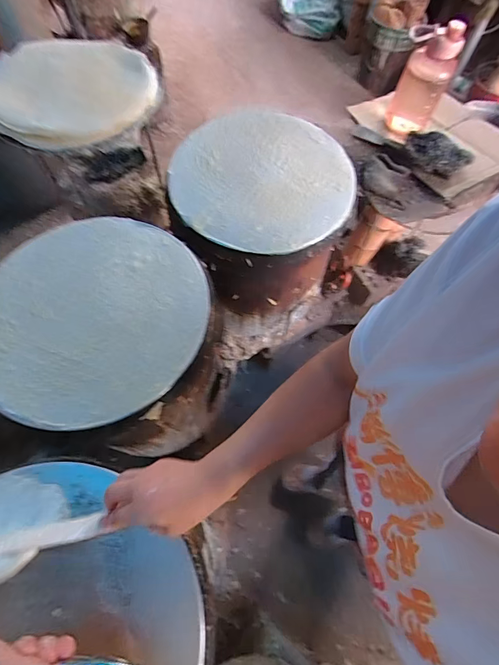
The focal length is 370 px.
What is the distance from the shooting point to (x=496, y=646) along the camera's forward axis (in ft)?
0.639

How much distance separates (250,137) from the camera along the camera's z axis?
794mm

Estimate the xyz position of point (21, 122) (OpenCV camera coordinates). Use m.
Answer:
(-0.487, -0.447, 0.786)

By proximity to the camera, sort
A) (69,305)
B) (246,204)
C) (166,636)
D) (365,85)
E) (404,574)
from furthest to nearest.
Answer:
(365,85), (246,204), (69,305), (166,636), (404,574)

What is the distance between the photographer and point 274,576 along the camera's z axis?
1.189 metres

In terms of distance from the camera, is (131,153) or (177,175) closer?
(177,175)

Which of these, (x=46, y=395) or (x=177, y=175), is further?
(x=177, y=175)

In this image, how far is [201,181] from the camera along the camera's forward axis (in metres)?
0.750

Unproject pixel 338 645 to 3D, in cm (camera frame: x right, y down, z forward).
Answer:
(27.4, 96.0, 113.1)

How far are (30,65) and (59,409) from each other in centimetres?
86.6

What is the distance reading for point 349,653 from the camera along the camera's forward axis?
1125 millimetres

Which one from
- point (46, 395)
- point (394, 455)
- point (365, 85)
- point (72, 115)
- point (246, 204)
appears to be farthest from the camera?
point (365, 85)

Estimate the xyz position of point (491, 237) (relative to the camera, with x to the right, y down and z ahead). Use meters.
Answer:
(0.141, -0.055, 0.214)

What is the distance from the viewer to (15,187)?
5.578 ft

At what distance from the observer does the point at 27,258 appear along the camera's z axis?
0.643m

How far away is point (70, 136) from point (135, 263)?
1.233ft

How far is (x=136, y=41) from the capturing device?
1786mm

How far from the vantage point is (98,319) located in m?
0.575

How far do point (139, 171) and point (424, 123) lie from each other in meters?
0.796

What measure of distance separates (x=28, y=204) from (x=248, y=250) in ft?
5.165

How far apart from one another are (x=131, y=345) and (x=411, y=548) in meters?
0.438

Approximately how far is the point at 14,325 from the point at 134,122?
0.554 metres

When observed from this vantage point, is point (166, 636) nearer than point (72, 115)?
Yes
